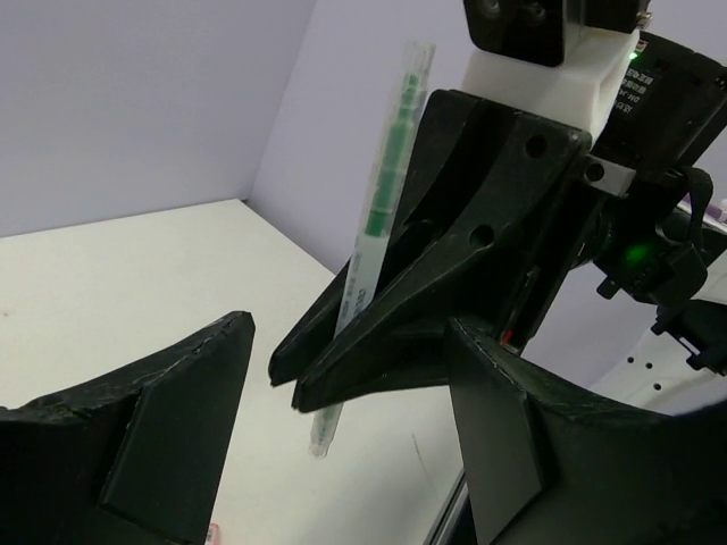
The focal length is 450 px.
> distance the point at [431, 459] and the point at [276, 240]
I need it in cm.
52.8
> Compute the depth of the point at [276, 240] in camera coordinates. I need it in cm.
93.3
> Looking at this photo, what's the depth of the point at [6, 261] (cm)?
59.6
